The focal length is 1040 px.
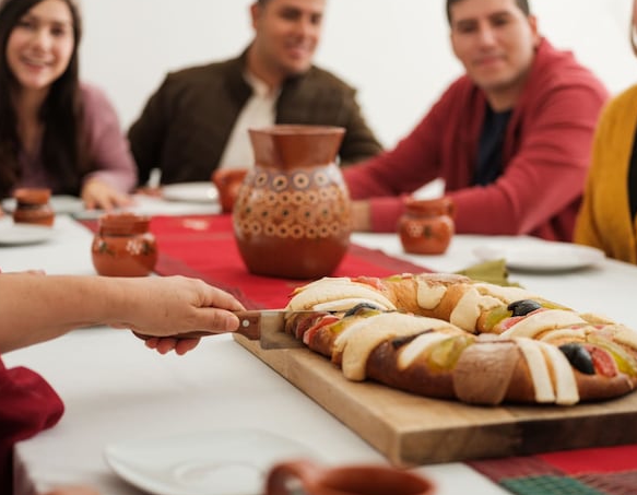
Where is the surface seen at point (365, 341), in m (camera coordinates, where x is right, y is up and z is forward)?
(0.05, -0.09, 1.04)

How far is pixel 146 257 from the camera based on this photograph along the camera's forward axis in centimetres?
171

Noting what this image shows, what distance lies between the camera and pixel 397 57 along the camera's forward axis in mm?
5093

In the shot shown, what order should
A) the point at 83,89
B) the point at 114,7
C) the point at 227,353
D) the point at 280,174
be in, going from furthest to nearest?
the point at 114,7, the point at 83,89, the point at 280,174, the point at 227,353

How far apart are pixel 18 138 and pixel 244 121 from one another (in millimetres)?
917

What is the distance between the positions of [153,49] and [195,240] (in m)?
2.75

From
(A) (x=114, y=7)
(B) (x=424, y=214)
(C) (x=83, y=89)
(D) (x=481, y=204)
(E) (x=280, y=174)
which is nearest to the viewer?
(E) (x=280, y=174)

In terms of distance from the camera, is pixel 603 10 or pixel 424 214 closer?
pixel 424 214

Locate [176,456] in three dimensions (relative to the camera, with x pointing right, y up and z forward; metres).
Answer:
(-0.12, -0.18, 0.89)

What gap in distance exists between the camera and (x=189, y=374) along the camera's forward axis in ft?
3.95

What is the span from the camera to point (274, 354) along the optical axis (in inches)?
47.2

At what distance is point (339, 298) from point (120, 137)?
88.7 inches

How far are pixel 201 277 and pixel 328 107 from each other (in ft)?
7.11

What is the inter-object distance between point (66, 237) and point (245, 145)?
1.66 metres

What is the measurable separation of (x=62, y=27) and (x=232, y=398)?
2.30m

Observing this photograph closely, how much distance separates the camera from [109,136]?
3.28 meters

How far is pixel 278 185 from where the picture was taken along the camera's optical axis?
166 centimetres

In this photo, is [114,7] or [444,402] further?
[114,7]

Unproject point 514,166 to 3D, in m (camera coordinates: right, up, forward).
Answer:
(0.49, 0.20, 2.57)

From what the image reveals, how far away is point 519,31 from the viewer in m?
2.80

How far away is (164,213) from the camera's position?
2613mm

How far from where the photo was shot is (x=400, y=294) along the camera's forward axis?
130cm

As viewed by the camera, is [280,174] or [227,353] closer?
[227,353]
